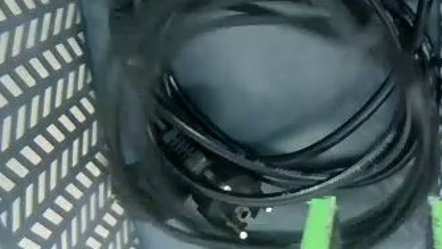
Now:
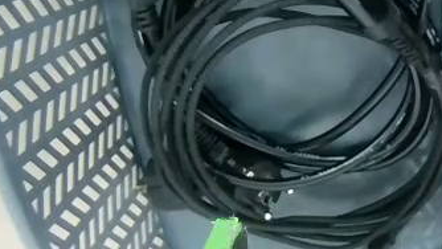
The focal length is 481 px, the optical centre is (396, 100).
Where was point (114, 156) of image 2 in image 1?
[89, 164]
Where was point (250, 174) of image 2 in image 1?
[227, 188]
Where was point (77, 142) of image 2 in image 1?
[49, 150]
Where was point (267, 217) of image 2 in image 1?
[243, 235]
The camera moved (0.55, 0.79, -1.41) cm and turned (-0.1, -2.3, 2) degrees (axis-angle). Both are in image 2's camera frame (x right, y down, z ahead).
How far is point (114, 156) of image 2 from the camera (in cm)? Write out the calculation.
In image 1: (89, 164)
Lens distortion: too large to triangulate
Estimated depth ≈ 25.1 cm
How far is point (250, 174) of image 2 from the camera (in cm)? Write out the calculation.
In image 1: (227, 188)
Lens distortion: too large to triangulate
Estimated depth ≈ 26.6 cm
